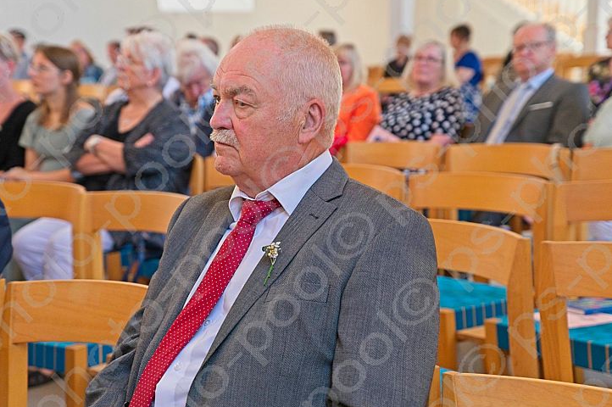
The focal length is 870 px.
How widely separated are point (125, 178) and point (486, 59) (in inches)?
249

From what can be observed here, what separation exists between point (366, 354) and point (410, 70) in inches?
149

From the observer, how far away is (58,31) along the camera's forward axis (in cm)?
1094

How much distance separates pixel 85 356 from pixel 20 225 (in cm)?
144

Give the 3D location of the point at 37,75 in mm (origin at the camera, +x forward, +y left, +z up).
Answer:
(3920, 1219, 584)

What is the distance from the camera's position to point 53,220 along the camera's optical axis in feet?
10.8

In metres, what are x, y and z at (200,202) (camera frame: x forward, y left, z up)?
(1.72, 0.21, 0.00)

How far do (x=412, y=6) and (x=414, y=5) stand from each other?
104 centimetres

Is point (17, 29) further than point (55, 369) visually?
Yes

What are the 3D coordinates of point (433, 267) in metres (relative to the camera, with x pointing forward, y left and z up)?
(1.39, -0.21, -0.10)

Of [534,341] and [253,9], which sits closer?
[534,341]

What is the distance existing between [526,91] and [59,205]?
2.50 metres

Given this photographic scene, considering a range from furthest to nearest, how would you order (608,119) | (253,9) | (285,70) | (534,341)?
(253,9) > (608,119) > (534,341) > (285,70)

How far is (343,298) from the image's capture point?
137 cm

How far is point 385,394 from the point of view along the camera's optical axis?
1273 millimetres

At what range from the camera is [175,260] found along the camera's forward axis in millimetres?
1653

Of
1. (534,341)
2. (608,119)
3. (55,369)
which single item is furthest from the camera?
(608,119)

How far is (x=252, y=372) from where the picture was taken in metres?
1.37

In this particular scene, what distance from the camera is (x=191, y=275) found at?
5.17ft

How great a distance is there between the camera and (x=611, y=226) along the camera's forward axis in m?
2.96

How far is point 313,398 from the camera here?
53.7 inches

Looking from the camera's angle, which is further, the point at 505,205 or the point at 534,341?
the point at 505,205

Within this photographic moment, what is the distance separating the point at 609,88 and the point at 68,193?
10.3 ft
